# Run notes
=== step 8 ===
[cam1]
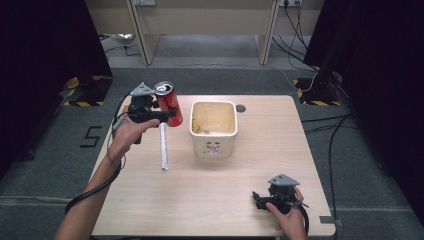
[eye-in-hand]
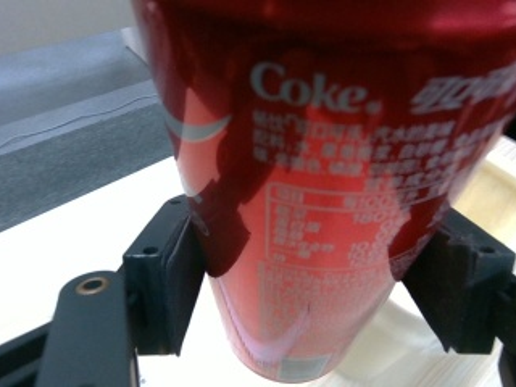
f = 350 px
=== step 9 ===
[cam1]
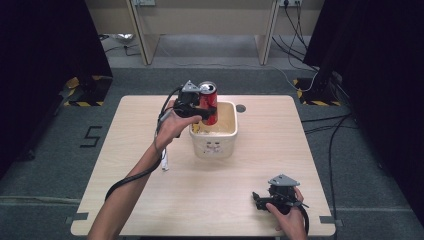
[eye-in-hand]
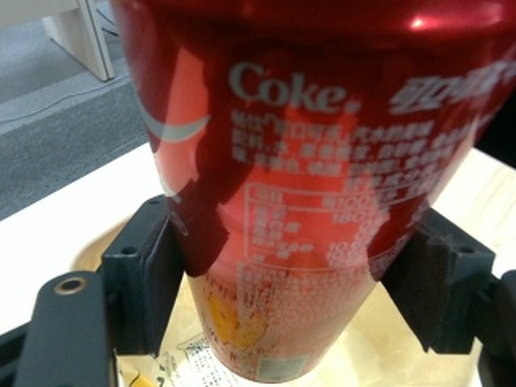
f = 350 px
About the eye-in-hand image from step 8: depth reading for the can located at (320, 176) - 0.04 m
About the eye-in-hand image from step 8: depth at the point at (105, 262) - 0.35 m
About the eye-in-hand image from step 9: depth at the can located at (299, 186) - 0.05 m
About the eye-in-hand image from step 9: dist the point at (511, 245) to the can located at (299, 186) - 0.39 m
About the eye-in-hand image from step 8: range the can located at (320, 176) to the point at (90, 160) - 1.51 m
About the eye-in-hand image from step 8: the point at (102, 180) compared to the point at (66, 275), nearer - the point at (66, 275)
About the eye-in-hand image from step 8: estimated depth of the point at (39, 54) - 1.97 m
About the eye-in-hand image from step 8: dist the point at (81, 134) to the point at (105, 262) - 1.33 m
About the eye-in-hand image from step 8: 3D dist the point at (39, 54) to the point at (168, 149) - 1.14 m
